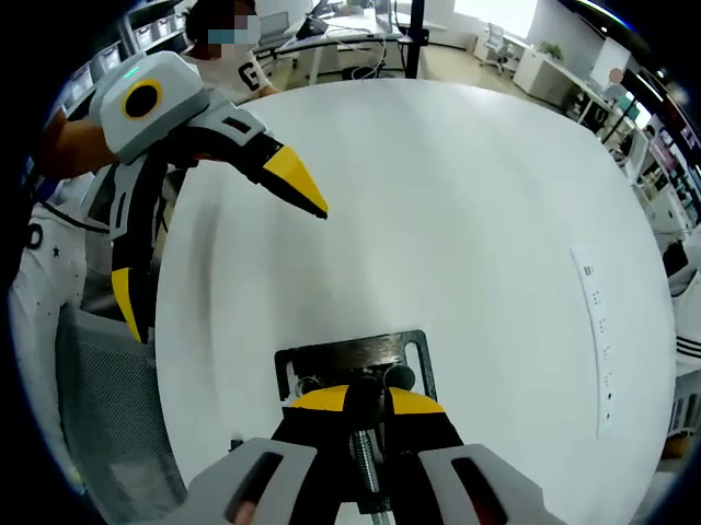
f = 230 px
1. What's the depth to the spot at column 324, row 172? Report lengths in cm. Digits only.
26.8
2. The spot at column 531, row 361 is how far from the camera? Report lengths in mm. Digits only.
186
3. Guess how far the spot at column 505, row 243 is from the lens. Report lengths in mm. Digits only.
231
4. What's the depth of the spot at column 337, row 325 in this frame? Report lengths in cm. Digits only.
20.7
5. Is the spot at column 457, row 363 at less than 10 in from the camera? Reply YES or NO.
YES
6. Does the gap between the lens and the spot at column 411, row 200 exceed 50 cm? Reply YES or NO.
NO
